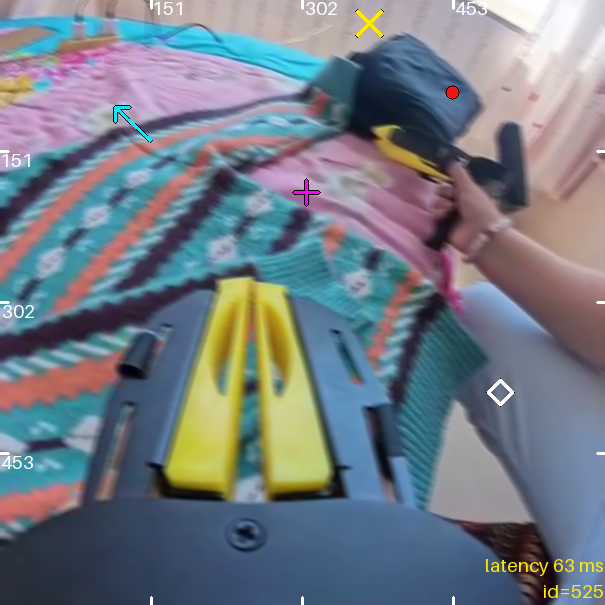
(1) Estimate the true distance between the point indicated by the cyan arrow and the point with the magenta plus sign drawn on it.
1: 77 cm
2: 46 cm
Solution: 2
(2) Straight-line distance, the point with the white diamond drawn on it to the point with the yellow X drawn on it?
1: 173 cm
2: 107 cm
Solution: 1
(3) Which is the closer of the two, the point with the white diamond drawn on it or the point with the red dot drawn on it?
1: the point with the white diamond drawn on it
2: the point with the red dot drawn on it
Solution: 1
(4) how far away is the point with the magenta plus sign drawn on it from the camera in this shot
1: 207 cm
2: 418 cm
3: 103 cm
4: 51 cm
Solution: 4
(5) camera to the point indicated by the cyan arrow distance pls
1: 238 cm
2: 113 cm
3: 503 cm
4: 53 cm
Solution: 4
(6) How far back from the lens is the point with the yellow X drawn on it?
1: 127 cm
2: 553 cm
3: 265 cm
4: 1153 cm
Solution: 1
